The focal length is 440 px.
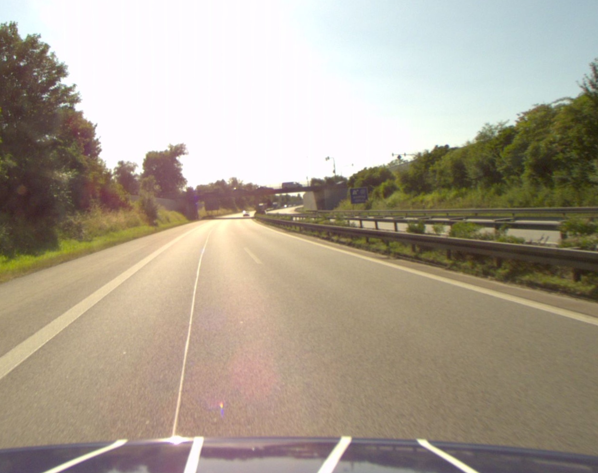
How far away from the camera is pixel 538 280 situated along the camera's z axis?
9.89 metres

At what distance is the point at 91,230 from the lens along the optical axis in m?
30.1

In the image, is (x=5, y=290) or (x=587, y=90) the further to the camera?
(x=587, y=90)

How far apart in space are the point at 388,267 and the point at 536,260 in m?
4.90

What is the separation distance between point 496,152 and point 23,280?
40.7 metres

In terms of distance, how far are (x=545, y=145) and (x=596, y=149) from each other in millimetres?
4026

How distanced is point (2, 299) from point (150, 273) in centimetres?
426

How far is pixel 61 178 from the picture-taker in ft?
76.2

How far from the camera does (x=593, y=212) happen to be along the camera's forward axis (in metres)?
25.3

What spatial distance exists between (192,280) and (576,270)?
744cm

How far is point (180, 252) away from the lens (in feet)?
58.9

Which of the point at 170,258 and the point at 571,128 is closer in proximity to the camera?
the point at 170,258

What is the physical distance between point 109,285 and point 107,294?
2.81ft

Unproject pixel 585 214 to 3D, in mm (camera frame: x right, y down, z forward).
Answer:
(13674, -1164, 25752)

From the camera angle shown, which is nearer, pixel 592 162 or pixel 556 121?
pixel 592 162

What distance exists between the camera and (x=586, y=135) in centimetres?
3171

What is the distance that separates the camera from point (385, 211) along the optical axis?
173 feet

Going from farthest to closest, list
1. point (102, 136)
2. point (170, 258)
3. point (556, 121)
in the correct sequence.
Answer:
point (102, 136)
point (556, 121)
point (170, 258)

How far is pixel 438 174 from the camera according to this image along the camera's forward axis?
5168cm

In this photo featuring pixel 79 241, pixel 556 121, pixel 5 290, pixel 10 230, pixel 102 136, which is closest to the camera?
pixel 5 290

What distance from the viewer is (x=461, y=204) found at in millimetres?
44389

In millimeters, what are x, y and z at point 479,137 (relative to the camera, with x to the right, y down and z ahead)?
(16070, -9484, 45933)

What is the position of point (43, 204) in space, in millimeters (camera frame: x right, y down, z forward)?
(-15355, -1859, 23346)
